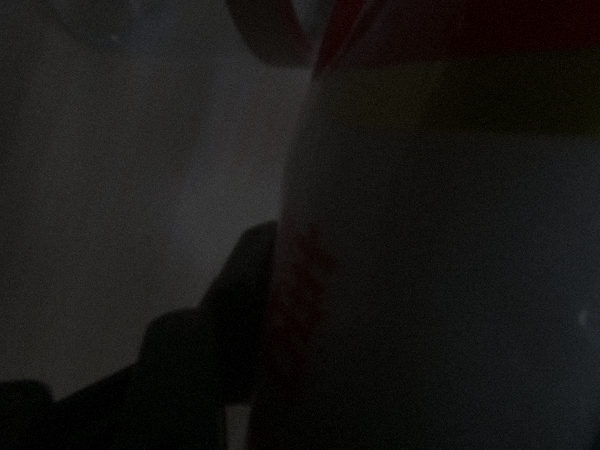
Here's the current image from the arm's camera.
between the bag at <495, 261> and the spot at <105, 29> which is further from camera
The spot at <105, 29>

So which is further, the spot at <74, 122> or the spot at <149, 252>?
The spot at <149, 252>

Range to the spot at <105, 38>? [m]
0.18 meters

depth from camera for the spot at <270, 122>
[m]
0.33 meters

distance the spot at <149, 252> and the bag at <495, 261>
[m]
0.21 meters

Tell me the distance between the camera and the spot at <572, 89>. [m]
0.05 meters

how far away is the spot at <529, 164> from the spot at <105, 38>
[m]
0.18 meters

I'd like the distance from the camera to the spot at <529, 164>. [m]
0.05 meters

